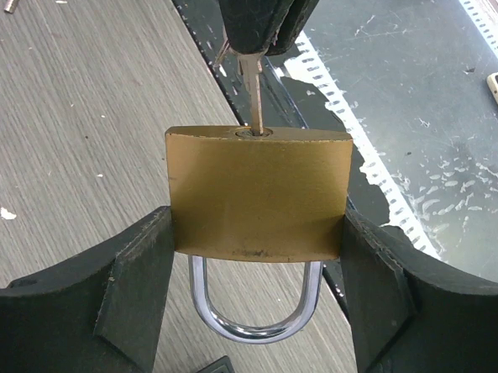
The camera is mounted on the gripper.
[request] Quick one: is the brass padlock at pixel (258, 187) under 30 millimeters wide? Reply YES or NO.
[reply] NO
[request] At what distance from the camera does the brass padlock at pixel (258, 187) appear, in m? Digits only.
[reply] 0.128
